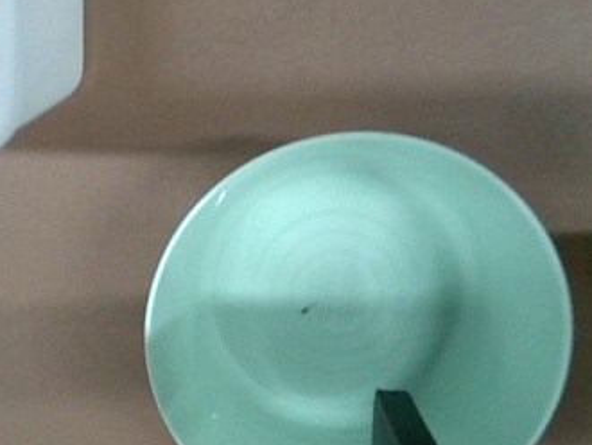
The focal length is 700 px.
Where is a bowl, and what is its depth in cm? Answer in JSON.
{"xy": [352, 266], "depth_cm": 23.9}
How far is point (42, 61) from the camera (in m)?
0.16
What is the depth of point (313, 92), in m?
0.23
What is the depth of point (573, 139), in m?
0.23
